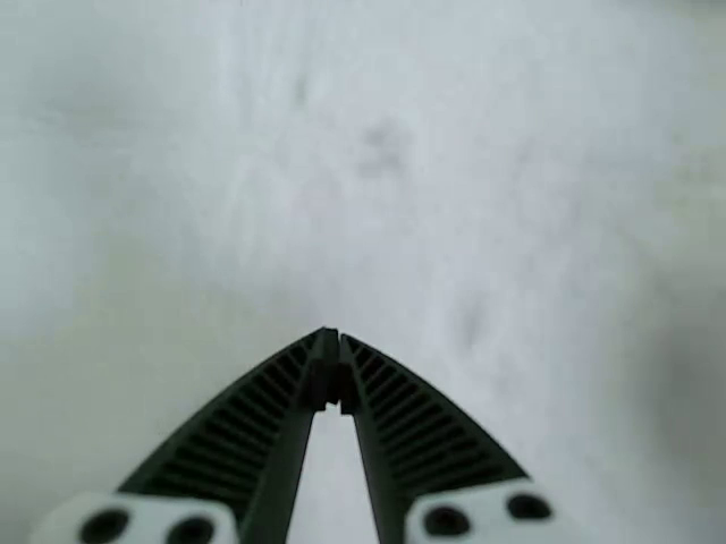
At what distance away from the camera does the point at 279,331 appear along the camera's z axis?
0.516 feet

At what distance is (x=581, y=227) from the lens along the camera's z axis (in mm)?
154

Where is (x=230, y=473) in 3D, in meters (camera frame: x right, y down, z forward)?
(-0.022, 0.034, 0.087)

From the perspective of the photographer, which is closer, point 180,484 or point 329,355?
point 180,484

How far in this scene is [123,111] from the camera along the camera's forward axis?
0.173m

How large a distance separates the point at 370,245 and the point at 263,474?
86 millimetres

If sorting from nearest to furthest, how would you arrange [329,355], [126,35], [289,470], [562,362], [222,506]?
[222,506] → [289,470] → [329,355] → [562,362] → [126,35]

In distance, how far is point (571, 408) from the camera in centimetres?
14.7

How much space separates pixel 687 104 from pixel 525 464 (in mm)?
119

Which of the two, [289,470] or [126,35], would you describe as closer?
[289,470]

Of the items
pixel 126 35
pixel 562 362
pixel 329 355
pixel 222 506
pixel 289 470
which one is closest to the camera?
pixel 222 506

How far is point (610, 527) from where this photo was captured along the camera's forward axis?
0.463ft

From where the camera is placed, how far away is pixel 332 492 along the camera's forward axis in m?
0.149

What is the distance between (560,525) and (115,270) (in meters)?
0.146

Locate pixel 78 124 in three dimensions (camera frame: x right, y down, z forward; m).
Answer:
(-0.096, -0.050, 0.174)

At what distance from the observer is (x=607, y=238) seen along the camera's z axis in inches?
6.01

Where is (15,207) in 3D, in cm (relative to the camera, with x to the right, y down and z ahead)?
(-11.6, -2.1, 17.1)

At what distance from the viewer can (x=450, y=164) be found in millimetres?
160

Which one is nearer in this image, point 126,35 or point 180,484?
point 180,484

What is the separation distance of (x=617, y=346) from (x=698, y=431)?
3.1cm

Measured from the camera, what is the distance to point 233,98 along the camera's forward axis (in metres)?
0.170

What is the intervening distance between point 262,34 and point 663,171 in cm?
13.5

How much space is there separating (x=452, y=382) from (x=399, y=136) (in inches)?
3.07
